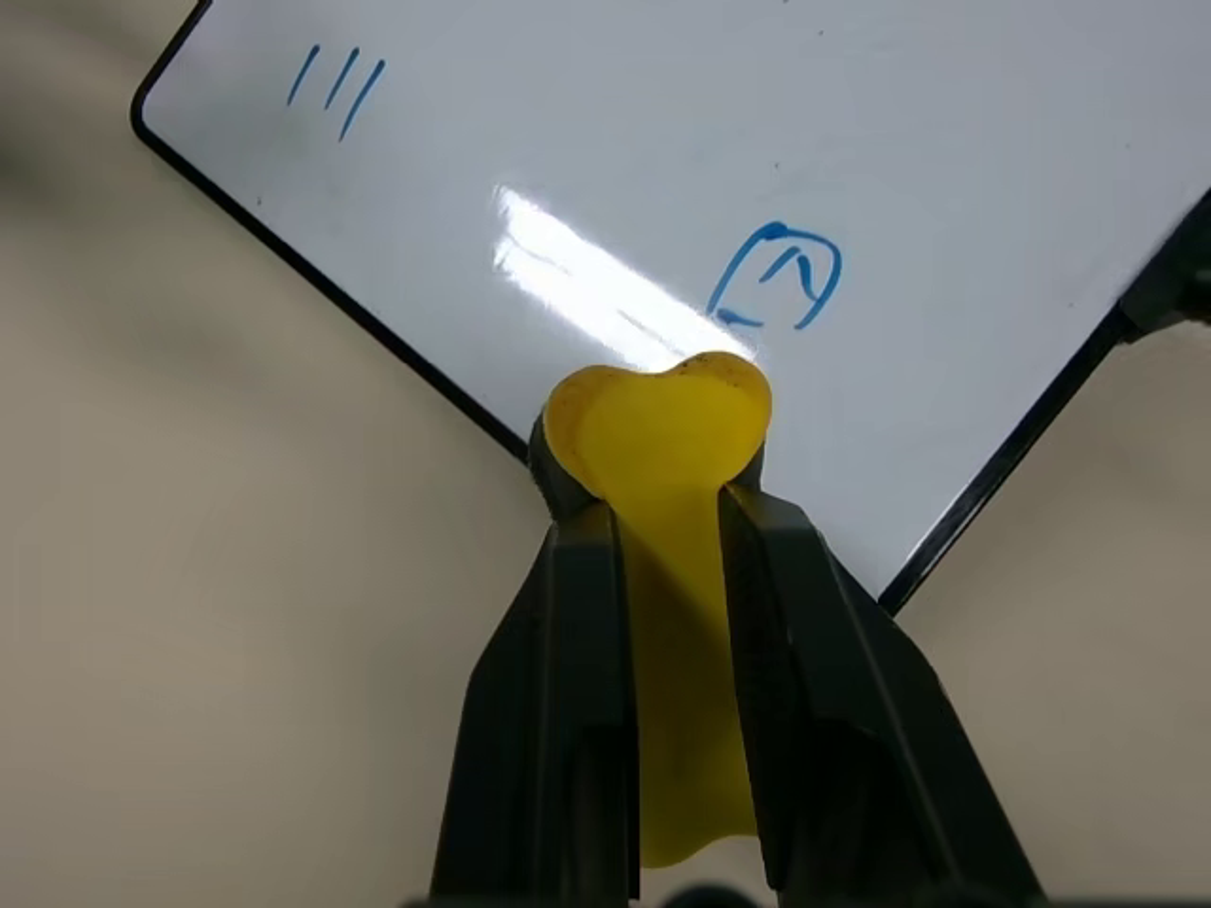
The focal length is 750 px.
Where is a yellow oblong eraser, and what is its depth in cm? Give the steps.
Pixel: (661, 490)
Edge pixels: (652, 374), (718, 838)
Size in pixels = sqrt((718 - 652)**2 + (838 - 374)**2) = 469 px
Actual size ~ 6.1 cm
Distance = focal length * actual size / size in pixels = 750 * 6.1 / 469 = 9.8 cm
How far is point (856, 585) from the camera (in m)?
0.07
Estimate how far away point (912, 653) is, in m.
0.07
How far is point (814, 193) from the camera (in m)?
0.19
